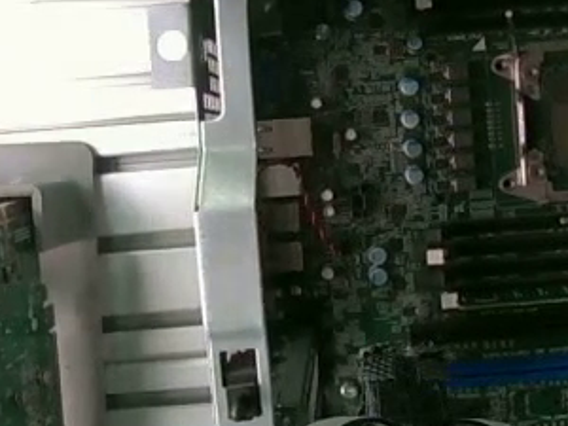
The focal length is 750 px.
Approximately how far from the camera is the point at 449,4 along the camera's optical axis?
1.089 feet

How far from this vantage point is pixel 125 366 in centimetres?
38.8

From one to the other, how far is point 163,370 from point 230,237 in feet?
0.654

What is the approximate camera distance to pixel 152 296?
15.09 inches

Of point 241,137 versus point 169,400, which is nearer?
point 241,137

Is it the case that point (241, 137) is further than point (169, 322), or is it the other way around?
point (169, 322)

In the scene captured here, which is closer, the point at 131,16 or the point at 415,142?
the point at 415,142

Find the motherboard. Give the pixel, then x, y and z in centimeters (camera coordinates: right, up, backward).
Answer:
[383, 171], at (4.7, 2.0, -34.8)

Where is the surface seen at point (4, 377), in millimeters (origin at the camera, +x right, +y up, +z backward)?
(-113, -67, -322)

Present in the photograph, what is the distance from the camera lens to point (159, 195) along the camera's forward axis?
0.378 meters

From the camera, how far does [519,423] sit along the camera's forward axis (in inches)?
13.95

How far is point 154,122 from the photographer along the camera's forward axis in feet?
1.229

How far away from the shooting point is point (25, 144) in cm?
37.8

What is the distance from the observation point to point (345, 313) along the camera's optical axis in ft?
1.170

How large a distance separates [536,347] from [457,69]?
138 millimetres

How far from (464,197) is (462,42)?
73 mm

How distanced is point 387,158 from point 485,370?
0.365ft

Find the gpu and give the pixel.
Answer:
(17,360)

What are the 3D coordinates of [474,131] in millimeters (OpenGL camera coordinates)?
(89, 38, -342)
